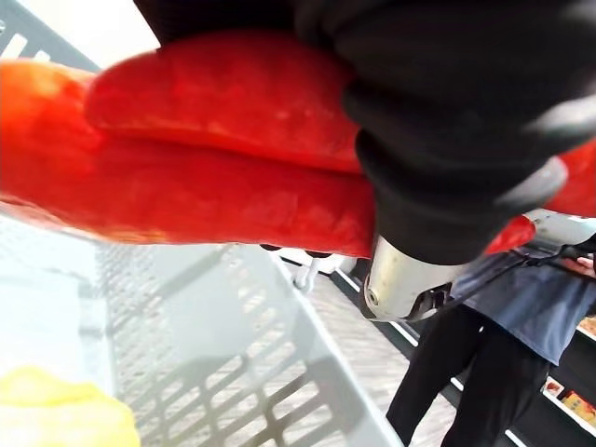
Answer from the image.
What is the true 3D distance from the carrot at (206, 177) to the point at (60, 224)? Measure in inches. -> They're about 1.6 in apart.
For this image, determine the depth of the carrot at (206, 177). Measure in inches. -> About 2.6 in.
What's the as-the-crow-flies distance from the point at (346, 170) to the point at (61, 74)? Measure in inches. -> Roughly 2.9 in in a straight line.
Tell me how far into the scene the point at (370, 171) sits, measured from the camera. Measure in inches. -> Maybe 2.5 in.
Report the depth value at the point at (20, 162). Measure in inches. -> It's about 2.5 in away.
depth of the point at (93, 193)
Measure in inches. -> I'd estimate 2.6 in.
